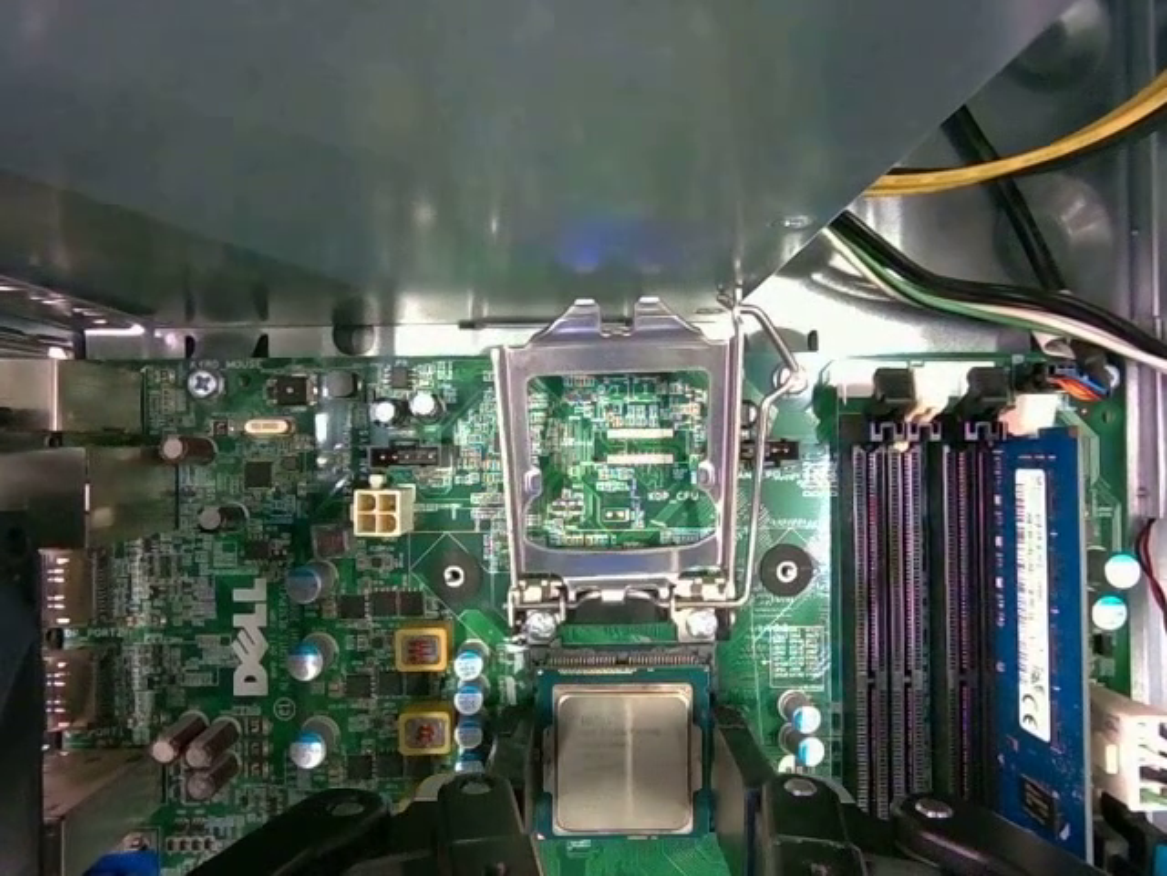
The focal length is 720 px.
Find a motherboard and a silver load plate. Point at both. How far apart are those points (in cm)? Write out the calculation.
Motherboard: at (274, 548), depth ~ 16.3 cm
Silver load plate: at (617, 342), depth ~ 13.9 cm
Gap in the image plane ~ 8.8 cm
Depth gap = 16.3 - 13.9 = 2.4 cm
Distance = sqrt(gap in the image plane**2 + depth gap**2) = sqrt(8.8**2 + 2.4**2) = 9.1 cm
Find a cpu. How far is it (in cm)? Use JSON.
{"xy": [624, 758], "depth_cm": 15.3}
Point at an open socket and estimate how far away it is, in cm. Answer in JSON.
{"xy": [624, 657], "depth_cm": 15.9}
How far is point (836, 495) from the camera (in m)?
0.165
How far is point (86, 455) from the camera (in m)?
0.133
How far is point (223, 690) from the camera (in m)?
0.162
